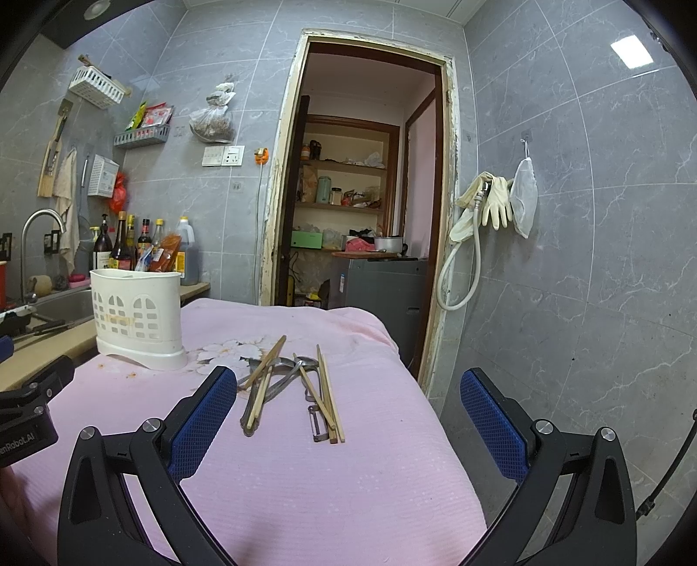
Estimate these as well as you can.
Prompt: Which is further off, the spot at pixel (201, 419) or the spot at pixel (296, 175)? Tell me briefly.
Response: The spot at pixel (296, 175), by depth.

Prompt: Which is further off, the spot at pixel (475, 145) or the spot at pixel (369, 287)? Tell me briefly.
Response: The spot at pixel (369, 287), by depth.

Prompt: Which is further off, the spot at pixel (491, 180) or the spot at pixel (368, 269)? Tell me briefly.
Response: The spot at pixel (368, 269), by depth.

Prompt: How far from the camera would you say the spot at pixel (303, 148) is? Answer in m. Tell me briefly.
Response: The camera is 2.07 m from the spot at pixel (303, 148).

